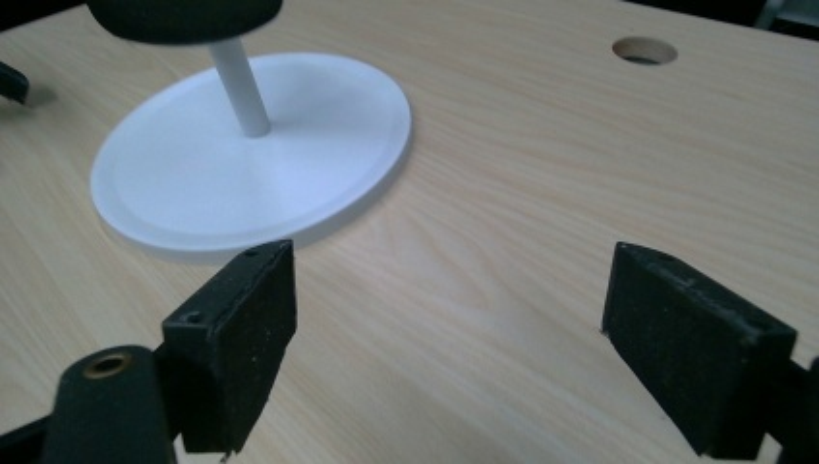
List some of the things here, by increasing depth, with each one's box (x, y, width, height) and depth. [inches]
1. black plastic object: [42, 346, 132, 118], 2.5 in
2. black plastic object: [156, 242, 140, 210], 3.1 in
3. black plastic object: [603, 244, 216, 218], 3.3 in
4. white round stand: [91, 54, 320, 209], 10.2 in

